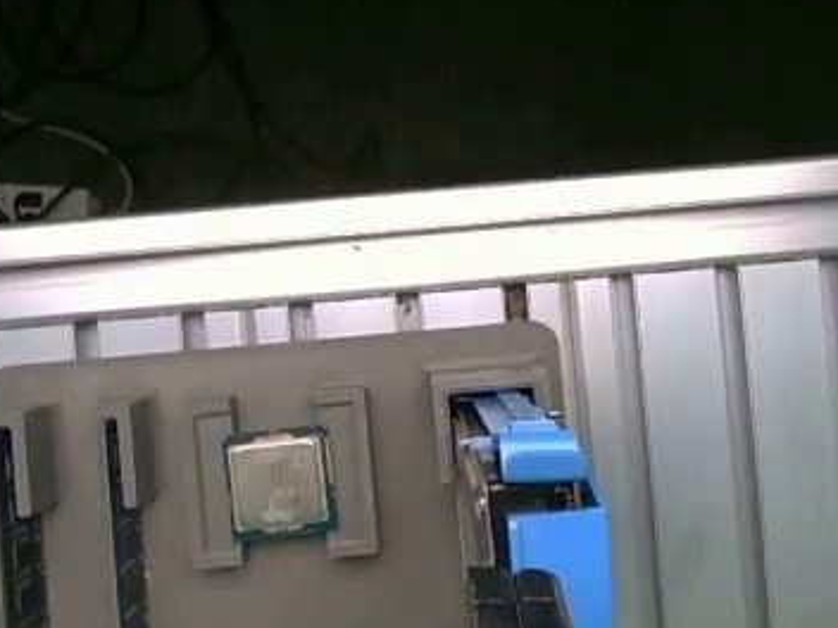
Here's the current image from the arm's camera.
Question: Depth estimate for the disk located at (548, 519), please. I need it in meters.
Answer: The depth is 0.190 m.

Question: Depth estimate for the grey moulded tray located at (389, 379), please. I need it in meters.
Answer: The depth is 0.340 m.

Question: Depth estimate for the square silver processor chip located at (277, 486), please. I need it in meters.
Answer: The depth is 0.325 m.

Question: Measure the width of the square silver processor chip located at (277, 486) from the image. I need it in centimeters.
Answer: 3.6 cm

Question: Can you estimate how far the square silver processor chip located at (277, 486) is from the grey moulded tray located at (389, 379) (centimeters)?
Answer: That's roughly 5.4 cm.

